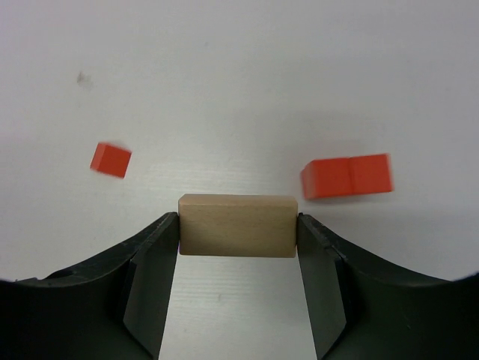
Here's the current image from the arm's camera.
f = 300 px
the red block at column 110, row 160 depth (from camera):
29.6 cm
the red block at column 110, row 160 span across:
3.5 cm
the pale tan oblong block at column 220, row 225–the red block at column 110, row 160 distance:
19.9 cm
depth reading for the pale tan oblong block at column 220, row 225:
14.2 cm
